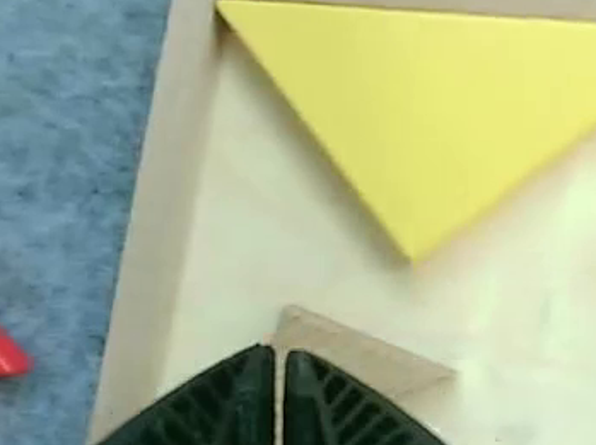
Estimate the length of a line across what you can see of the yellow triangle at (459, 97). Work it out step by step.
Physical size ≈ 4.3 cm
Opposite edges: (451, 233), (465, 14)
Size in the image = √((465 − 451)² + (233 − 14)²) = 219 px
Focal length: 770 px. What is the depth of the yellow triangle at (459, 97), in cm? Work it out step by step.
Distance = focal length × physical size / size in the image = 770 × 4.3 / 219 = 15.1 cm
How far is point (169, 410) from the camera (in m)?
0.106
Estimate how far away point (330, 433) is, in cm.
10.3
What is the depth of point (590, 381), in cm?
13.9
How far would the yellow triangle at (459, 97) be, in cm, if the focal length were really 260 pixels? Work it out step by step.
Distance = focal length × physical size / size in the image = 260 × 4.3 / 219 = 5.1 cm
